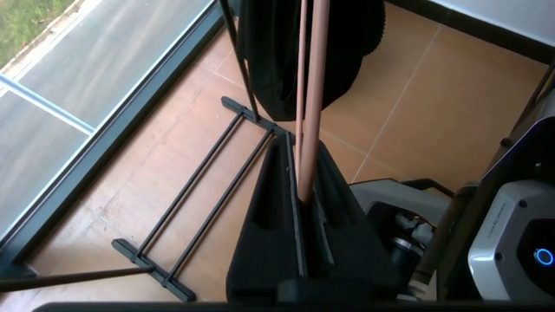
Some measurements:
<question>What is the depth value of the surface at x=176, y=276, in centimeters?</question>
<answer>It's about 110.3 cm away.</answer>
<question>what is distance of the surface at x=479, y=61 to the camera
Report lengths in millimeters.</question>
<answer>The depth is 1308 mm.</answer>
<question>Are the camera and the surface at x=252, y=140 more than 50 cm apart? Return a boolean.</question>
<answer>True</answer>
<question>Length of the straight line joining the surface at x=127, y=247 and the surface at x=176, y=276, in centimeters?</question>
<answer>Close to 22.9 cm.</answer>
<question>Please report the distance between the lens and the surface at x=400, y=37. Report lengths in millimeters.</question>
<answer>Looks like 1394 mm.</answer>
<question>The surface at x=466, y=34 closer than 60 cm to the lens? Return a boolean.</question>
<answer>False</answer>
